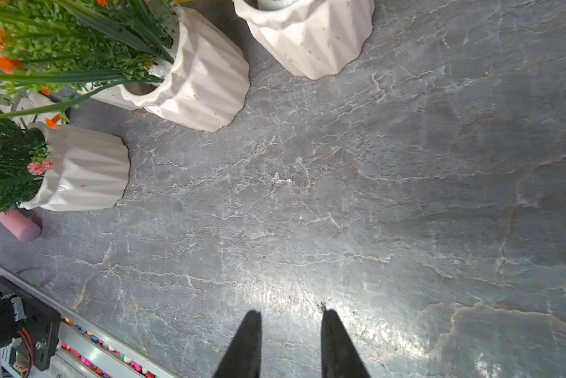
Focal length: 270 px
the white pot at pixel (314, 34) left/right from fingers - Right: 1.6 cm.
sideways alignment to the pink plant at pixel (37, 168) - Left: 21.5 cm.
range to the pink plant at pixel (37, 168) - 23.1 cm.
the white pot at pixel (314, 34) camera range - 17.7 cm.
EE-frame vertical error the white pot at pixel (314, 34) - Up: 8.4 cm.
